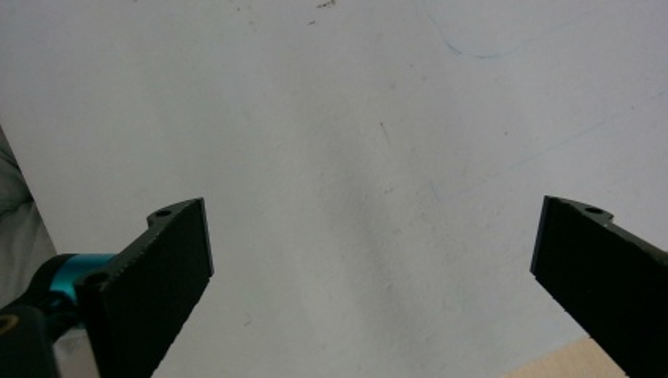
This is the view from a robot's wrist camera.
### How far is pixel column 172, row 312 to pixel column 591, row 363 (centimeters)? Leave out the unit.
27.0

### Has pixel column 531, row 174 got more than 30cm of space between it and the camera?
nope

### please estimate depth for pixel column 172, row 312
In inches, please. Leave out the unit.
3.1

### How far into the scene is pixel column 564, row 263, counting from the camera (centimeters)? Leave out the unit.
8.6

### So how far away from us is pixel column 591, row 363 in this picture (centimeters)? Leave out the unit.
22.6

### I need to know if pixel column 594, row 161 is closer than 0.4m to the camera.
yep

